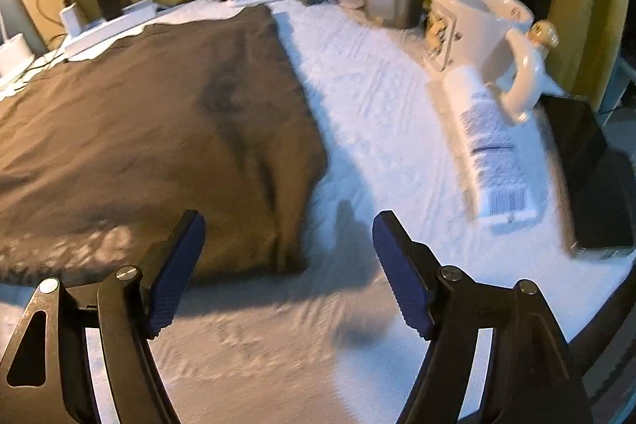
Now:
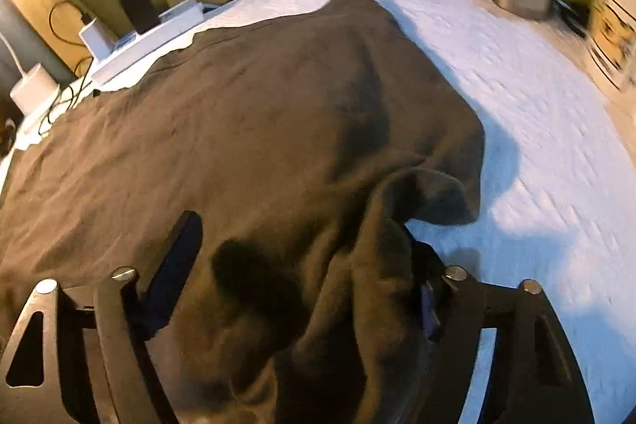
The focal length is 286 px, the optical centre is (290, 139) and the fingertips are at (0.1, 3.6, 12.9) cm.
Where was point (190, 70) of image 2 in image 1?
[135, 50]
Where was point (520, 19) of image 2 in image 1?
[381, 27]
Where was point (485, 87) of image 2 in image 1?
[317, 67]
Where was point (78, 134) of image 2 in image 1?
[49, 88]
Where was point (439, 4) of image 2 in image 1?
[320, 18]
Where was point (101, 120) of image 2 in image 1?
[68, 78]
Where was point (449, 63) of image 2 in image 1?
[300, 55]
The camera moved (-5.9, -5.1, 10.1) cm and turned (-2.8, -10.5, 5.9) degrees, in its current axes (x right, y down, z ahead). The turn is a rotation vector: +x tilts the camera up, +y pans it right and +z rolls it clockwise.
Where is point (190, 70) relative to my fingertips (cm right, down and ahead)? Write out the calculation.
In image 1: (135, 50)
Lens distortion: too large to triangulate
Estimated depth: about 24.4 cm
Right of the camera: about -9.1 cm
Down from the camera: about -6.3 cm
From the fingertips = (right, down, depth) - fingertips = (-9.1, -6.3, 24.4) - (0.1, 3.6, 12.9) = (-9.2, -9.9, 11.5) cm
Between the fingers? no
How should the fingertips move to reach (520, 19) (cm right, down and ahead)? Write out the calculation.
In image 1: (381, 27)
Lens distortion: too large to triangulate
Estimated depth: about 17.4 cm
Right of the camera: about 20.4 cm
Down from the camera: about -10.6 cm
From the fingertips = (right, down, depth) - fingertips = (20.4, -10.6, 17.4) - (0.1, 3.6, 12.9) = (20.3, -14.2, 4.5) cm
Between the fingers? no
